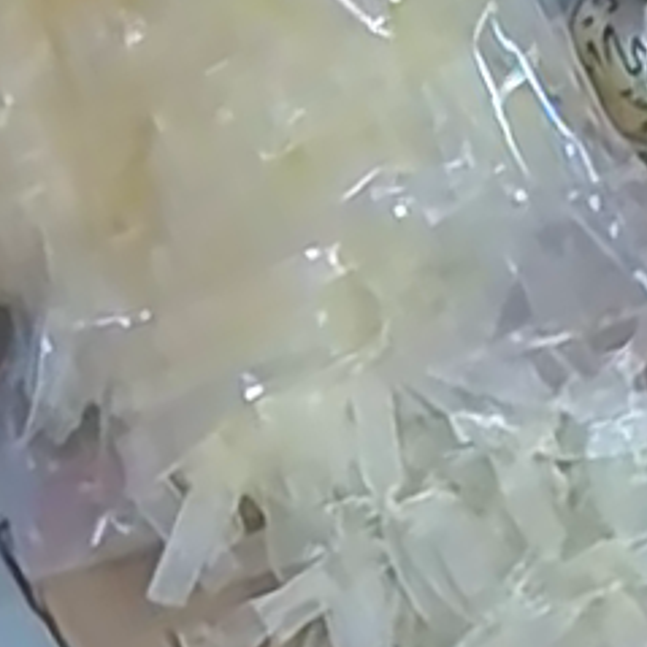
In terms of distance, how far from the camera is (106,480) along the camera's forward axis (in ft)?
1.378

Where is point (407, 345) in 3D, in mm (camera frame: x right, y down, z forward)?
(23, 6, 437)

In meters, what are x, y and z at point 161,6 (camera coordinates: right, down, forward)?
(-0.042, -0.081, 0.409)

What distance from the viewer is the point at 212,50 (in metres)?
0.400

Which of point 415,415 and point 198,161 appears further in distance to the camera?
point 415,415

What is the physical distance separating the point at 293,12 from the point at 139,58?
41mm

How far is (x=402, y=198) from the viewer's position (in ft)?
1.226

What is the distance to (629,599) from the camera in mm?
418

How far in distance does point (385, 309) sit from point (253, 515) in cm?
6.4

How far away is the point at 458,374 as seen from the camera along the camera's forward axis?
44.2cm

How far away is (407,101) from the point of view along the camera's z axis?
412 millimetres

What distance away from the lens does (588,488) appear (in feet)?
1.454

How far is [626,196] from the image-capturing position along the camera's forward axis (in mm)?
416

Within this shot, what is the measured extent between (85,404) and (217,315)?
0.047 meters

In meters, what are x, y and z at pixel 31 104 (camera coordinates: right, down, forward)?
(-0.075, -0.056, 0.410)

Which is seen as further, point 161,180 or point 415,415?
point 415,415

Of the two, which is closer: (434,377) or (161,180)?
(161,180)

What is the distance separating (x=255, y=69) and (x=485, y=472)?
0.129 m

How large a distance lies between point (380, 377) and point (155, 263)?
73 millimetres

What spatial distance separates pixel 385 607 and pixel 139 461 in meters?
0.076

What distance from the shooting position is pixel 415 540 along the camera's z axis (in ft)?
1.376
